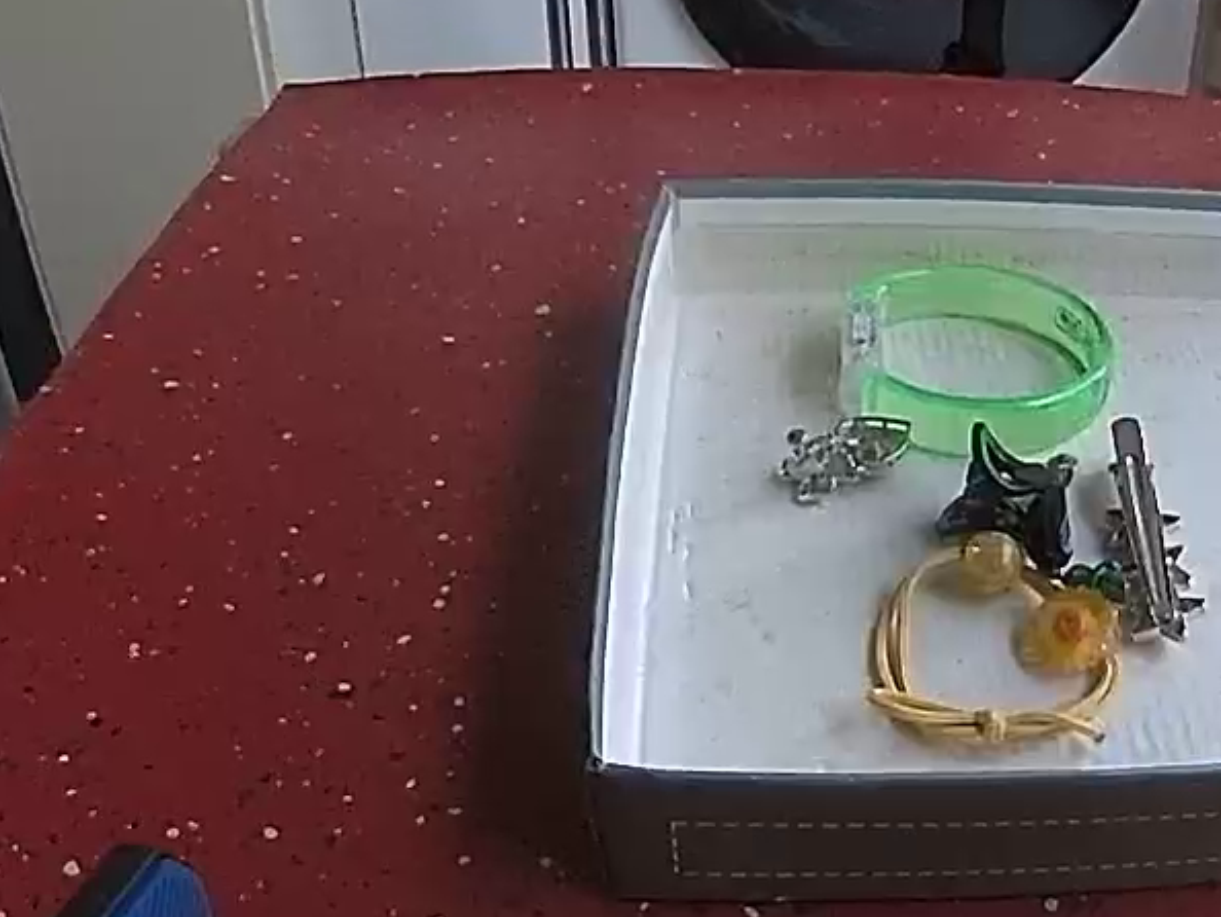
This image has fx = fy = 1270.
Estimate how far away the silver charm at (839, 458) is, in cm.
31.0
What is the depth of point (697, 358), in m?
0.344
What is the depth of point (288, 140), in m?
0.484
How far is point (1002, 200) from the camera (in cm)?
35.5
